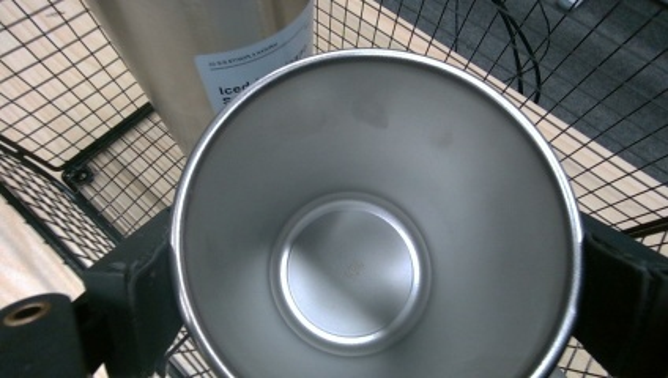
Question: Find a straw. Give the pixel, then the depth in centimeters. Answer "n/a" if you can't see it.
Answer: n/a

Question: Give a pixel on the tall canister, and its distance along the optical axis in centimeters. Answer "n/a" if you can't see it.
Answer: (196, 54), 11.8 cm

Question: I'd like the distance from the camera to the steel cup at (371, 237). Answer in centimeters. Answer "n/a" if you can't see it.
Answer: 11.8

